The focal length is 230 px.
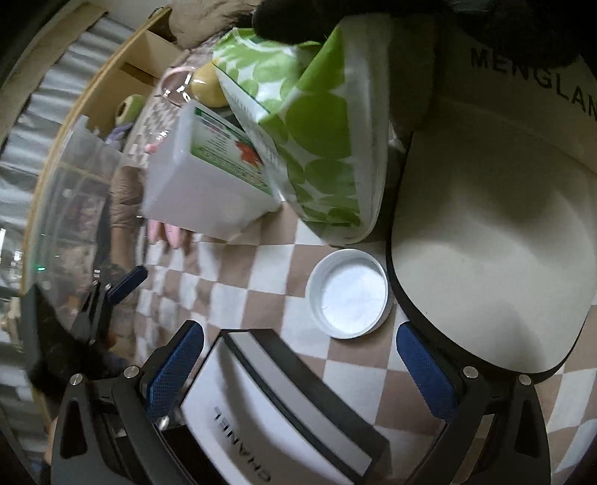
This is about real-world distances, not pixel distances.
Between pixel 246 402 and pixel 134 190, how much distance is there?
37.4cm

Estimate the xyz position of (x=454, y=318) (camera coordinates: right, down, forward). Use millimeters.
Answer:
(62, 25, 76)

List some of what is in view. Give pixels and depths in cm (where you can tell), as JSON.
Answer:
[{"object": "cream cap", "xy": [496, 243], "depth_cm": 6.3}, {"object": "white plastic box", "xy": [209, 179], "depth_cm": 13.7}, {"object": "green pack", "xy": [313, 123], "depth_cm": 7.3}, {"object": "clear container", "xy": [63, 208]}, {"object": "round white lid", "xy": [349, 293], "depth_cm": 13.6}]

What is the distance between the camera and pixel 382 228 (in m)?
0.135

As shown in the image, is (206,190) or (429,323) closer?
(429,323)

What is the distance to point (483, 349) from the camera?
6.5cm

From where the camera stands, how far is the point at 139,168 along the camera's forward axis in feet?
1.008

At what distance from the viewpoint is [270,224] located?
18.1cm

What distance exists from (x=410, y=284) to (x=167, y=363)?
0.358 feet

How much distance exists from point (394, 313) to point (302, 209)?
81 millimetres

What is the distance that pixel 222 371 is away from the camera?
10.9 cm

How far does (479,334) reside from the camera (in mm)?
67

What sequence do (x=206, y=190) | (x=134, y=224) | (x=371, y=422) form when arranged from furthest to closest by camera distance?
(x=134, y=224)
(x=206, y=190)
(x=371, y=422)

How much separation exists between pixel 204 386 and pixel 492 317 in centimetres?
15.1

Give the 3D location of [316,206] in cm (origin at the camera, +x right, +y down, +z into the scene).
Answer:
(0.9, -2.8, 12.5)

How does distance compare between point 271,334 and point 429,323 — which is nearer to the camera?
point 429,323

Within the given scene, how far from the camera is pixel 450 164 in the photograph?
0.082 meters

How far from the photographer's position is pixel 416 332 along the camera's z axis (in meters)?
0.091
